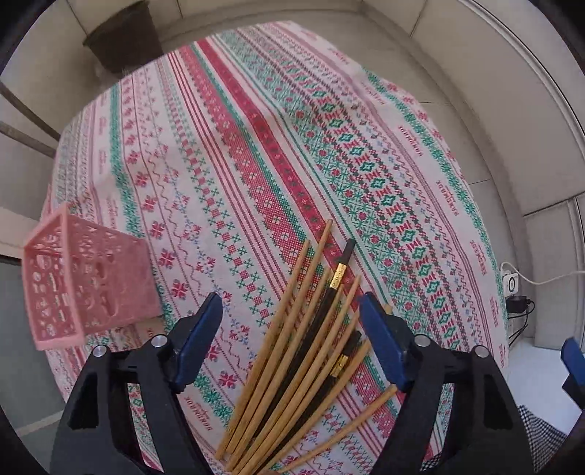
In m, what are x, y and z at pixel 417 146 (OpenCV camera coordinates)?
(0.144, -0.106, 0.215)

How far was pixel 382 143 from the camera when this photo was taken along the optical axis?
0.213m

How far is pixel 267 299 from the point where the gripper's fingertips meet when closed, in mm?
57

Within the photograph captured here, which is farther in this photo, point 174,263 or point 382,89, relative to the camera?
point 382,89

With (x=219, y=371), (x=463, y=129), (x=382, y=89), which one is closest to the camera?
(x=219, y=371)

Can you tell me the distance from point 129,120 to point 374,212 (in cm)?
31.6

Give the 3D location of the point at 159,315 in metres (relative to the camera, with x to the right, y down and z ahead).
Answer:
(-0.119, 0.068, 0.168)

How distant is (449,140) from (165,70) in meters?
0.751

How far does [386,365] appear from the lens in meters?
0.077

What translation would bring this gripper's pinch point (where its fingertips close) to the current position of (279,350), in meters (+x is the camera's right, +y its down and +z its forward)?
(-0.010, 0.058, 0.041)

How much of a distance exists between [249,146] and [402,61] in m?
0.864

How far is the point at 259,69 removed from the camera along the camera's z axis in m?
0.221

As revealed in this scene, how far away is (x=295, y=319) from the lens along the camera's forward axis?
18.0 cm

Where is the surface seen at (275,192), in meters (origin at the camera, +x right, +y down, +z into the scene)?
(-0.015, -0.042, 0.198)

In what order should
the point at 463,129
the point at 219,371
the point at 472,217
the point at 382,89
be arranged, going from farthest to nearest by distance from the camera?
1. the point at 463,129
2. the point at 382,89
3. the point at 472,217
4. the point at 219,371

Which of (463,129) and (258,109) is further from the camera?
(463,129)

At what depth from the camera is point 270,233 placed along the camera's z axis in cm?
19.2

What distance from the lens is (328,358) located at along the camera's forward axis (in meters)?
0.172

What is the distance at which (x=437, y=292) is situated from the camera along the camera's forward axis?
18.5 cm

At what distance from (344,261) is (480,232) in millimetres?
179

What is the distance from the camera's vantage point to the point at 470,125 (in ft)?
1.645

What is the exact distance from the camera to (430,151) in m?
0.214

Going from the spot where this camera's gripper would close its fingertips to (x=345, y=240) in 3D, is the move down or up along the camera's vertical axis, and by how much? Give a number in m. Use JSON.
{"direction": "up", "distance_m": 0.033}

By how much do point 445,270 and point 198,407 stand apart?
28.2 cm

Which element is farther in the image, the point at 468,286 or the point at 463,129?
the point at 463,129

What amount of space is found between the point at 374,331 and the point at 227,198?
0.162 m

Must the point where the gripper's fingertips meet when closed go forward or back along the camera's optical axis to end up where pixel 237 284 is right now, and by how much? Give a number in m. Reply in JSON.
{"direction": "forward", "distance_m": 0.053}
